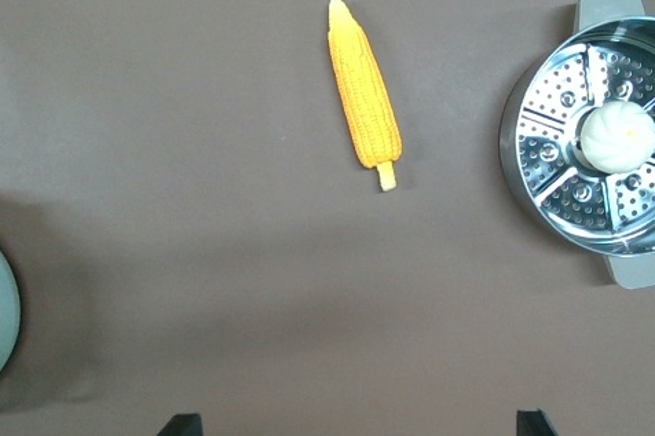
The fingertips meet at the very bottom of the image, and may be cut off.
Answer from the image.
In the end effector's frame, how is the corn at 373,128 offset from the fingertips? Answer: left: 0.4 in, up: 4.5 in, forward: 16.0 in
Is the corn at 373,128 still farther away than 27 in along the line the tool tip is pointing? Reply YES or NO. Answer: NO
